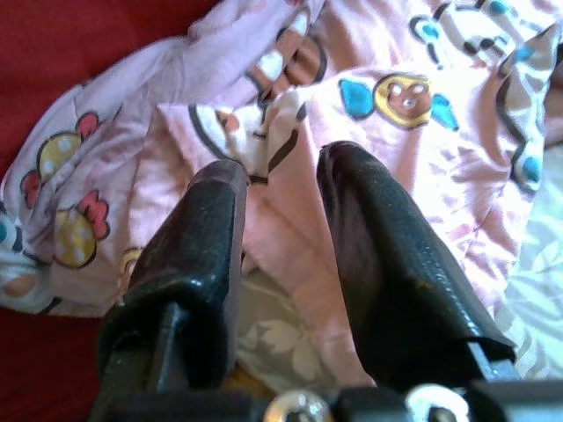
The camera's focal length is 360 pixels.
The estimated distance from the spot at 331,83 to the blanket located at 421,97 is 4 inches.
The spot at 405,397 is at a depth of 2 inches.
As far as I can tell, the spot at 477,133 is 15 inches from the camera.
Along the camera's viewing axis, the blanket located at 421,97 is 15 inches out.
